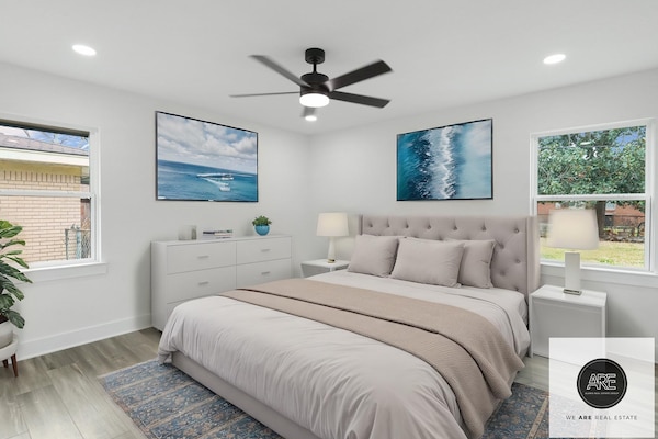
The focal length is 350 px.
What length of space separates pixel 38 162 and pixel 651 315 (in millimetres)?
5514

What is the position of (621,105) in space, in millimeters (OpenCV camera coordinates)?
(2531, -983, 3071)

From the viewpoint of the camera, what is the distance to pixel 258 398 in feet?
6.33

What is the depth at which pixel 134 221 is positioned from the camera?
11.9 feet

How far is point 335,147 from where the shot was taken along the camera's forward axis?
5.15 meters

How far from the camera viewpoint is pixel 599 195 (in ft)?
10.7

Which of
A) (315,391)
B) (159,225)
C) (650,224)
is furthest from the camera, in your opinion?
(159,225)

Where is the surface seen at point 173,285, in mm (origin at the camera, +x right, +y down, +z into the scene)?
(-1602, 685, 3568)

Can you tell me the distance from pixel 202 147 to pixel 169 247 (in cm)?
132

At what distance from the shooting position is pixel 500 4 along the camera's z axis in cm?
205

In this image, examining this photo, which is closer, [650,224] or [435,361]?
[435,361]

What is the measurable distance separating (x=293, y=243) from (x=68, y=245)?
2727 mm

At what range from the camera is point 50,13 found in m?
2.14

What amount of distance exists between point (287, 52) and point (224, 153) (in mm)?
2084

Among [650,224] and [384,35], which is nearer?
[384,35]

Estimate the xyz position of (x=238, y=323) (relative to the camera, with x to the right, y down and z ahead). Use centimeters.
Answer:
(-58, 66, 222)

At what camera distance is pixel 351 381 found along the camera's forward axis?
155cm

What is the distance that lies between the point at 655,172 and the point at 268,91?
347 cm

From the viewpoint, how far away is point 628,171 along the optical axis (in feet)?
10.3

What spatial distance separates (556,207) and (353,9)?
2.77 metres

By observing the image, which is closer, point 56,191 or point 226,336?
point 226,336

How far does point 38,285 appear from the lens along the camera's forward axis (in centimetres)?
302

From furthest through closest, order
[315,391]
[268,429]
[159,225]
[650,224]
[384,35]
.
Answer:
[159,225]
[650,224]
[384,35]
[268,429]
[315,391]
